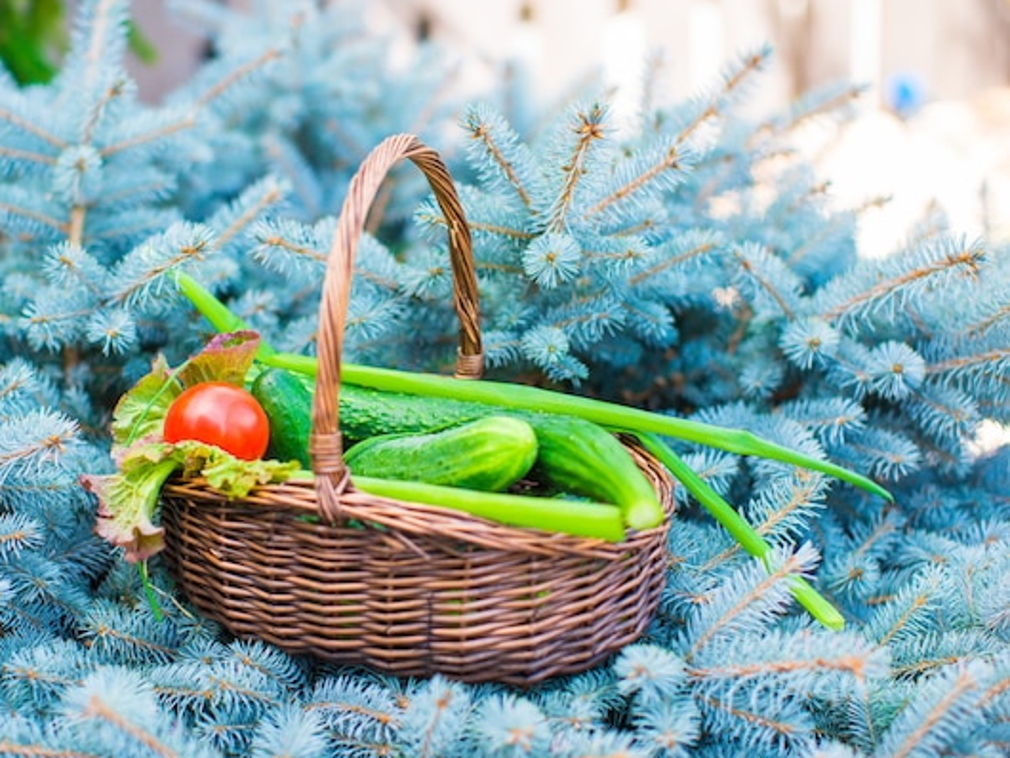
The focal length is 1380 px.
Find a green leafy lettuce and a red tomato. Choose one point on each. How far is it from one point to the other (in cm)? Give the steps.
Green leafy lettuce: pixel (168, 458), depth ≈ 90.5 cm
Red tomato: pixel (220, 419), depth ≈ 91.2 cm
Difference across the image ≈ 4.1 cm
Depth difference = 91.2 - 90.5 = 0.7 cm
Straight-line distance = √(difference across the image² + depth difference²) = √(4.1² + 0.7²) = 4.2 cm
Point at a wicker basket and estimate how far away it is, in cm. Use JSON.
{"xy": [406, 547], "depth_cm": 83.8}
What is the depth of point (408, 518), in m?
0.831
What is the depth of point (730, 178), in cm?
125.5
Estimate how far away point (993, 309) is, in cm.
103.5
